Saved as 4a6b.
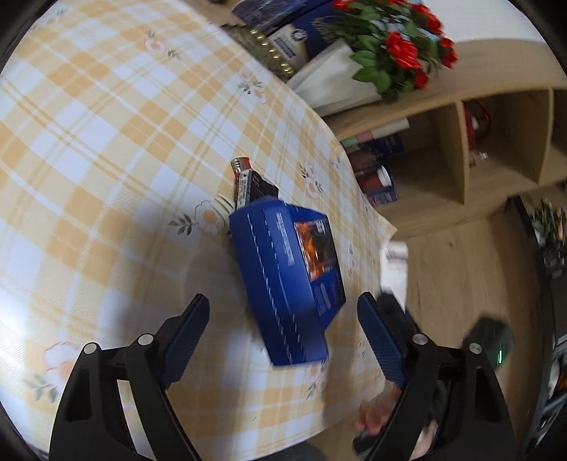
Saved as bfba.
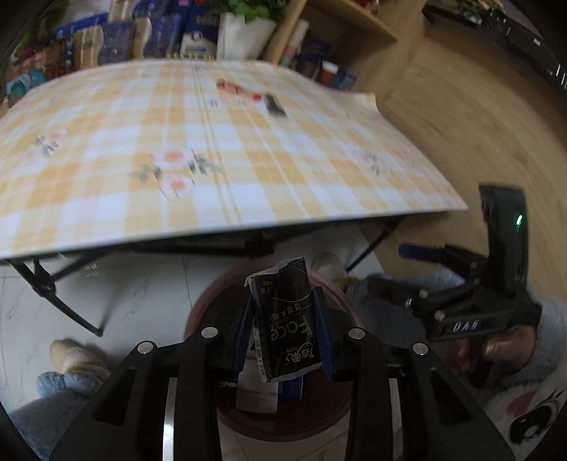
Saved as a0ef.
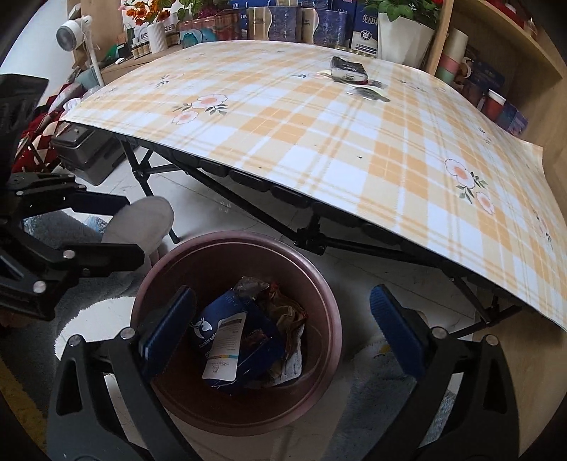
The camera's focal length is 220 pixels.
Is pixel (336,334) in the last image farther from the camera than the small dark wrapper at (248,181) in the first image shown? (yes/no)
yes
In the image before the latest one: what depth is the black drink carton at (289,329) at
0.110m
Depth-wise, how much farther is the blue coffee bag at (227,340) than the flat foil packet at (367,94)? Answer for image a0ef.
0.057m
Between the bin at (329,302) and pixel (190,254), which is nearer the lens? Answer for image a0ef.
the bin at (329,302)
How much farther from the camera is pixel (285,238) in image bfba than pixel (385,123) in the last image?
0.204m
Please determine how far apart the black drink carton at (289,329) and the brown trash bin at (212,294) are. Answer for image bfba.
0.184m
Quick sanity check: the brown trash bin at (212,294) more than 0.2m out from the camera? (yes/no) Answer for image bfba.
yes
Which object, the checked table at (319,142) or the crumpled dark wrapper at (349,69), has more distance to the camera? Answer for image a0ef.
the crumpled dark wrapper
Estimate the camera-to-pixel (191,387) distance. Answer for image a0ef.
0.231m
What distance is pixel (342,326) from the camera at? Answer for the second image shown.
0.088m
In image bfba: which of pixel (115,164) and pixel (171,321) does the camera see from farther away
pixel (171,321)
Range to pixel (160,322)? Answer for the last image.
0.074m
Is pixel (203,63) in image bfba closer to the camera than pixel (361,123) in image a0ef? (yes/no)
no
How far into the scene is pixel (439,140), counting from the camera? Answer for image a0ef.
0.183m
